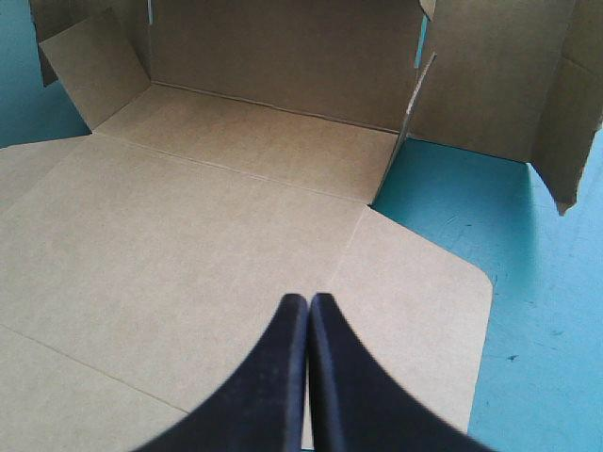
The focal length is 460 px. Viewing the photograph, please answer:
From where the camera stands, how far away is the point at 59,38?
40.4cm

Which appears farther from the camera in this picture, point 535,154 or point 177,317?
point 535,154

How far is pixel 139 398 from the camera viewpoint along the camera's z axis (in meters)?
0.269

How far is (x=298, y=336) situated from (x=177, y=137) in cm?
37.0

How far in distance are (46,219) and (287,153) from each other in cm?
20.1

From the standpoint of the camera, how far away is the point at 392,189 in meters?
0.374

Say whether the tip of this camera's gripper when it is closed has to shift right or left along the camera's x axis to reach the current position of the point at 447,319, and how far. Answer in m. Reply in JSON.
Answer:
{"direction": "right", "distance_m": 0.090}

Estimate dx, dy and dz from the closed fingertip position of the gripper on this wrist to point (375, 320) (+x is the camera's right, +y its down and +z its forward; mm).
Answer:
(46, 41, 172)

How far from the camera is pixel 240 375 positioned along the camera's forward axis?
3.18 inches

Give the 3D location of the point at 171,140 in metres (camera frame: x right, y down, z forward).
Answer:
(-0.119, -0.059, 0.433)

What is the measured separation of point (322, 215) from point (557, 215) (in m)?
0.172

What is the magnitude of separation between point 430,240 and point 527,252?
0.213 ft

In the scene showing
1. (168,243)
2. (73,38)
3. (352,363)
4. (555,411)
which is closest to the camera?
(352,363)

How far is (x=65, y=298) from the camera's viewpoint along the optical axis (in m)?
0.318

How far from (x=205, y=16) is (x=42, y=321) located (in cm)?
28.4

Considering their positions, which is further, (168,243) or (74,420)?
(168,243)

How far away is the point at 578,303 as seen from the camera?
29.6 centimetres

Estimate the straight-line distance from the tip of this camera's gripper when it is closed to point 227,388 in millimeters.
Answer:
48

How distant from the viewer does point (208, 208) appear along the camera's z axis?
1.209ft

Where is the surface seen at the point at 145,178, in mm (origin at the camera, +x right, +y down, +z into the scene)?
(-132, -22, 398)

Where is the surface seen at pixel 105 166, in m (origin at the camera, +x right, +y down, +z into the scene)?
(-0.172, -0.034, 0.412)

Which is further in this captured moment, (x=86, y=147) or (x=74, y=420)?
(x=86, y=147)

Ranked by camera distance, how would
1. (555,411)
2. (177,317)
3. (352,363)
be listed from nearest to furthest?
(352,363), (555,411), (177,317)

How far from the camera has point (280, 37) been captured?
0.408 meters

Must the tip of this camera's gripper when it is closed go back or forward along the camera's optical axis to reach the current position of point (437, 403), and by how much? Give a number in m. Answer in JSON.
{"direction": "forward", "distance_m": 0.136}

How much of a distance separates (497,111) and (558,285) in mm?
145

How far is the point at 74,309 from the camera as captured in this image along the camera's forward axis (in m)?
0.312
